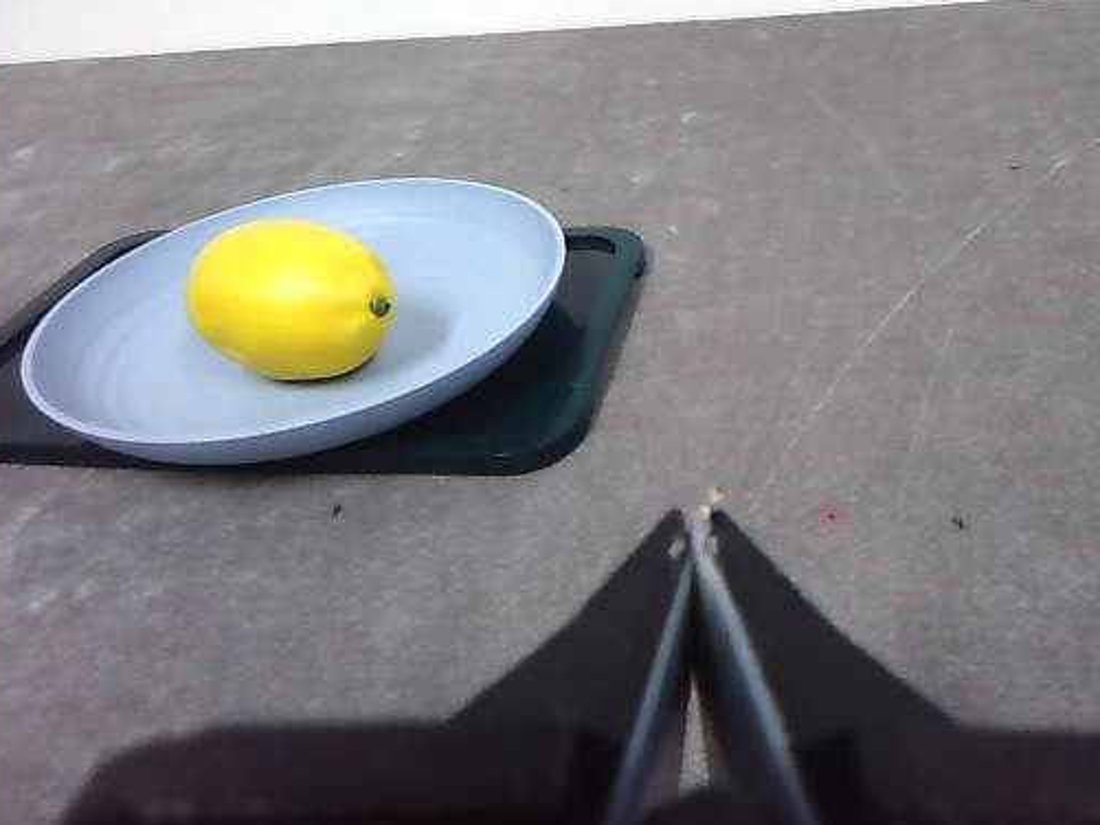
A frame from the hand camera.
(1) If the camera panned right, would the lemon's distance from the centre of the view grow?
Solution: Yes.
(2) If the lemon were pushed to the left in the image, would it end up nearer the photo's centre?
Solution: No.
